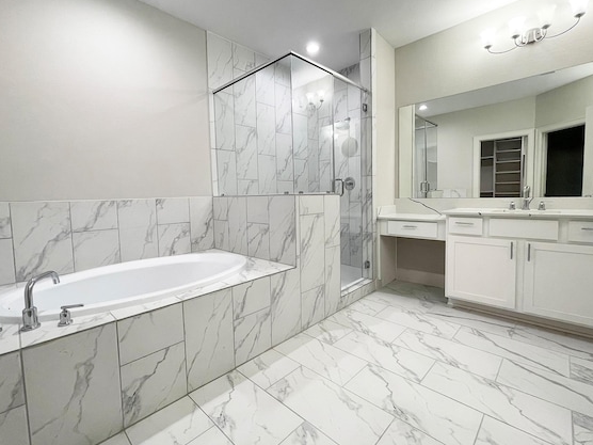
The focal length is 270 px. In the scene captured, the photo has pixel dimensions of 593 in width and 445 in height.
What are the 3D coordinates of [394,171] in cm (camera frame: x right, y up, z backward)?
(111, 59, -298)

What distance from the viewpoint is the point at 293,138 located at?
2528 mm

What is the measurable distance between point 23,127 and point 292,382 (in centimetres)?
224

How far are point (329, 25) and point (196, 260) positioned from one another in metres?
2.49

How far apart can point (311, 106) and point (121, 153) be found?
1.78 metres

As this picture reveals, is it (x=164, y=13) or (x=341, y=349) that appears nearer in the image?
(x=341, y=349)

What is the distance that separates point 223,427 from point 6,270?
165cm

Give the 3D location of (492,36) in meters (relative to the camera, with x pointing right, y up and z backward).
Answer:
(1.71, 1.63, -2.25)

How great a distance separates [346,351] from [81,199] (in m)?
2.12

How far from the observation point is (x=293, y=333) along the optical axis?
6.45 ft

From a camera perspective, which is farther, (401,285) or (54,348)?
(401,285)

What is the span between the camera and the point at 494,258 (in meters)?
2.07

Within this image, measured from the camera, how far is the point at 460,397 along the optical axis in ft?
4.36

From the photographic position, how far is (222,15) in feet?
7.51

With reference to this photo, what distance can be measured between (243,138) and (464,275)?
7.84 feet

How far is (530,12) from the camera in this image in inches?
81.7

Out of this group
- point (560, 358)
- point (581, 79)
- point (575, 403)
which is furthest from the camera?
point (581, 79)

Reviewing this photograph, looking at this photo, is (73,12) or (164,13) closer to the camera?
(73,12)

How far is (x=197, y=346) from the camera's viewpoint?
1.44 meters

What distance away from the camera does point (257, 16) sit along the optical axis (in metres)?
2.31

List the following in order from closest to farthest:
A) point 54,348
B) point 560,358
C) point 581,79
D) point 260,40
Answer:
point 54,348
point 560,358
point 581,79
point 260,40

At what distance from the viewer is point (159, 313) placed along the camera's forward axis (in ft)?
4.23

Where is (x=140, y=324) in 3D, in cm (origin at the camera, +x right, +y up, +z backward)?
(-71, -46, -123)
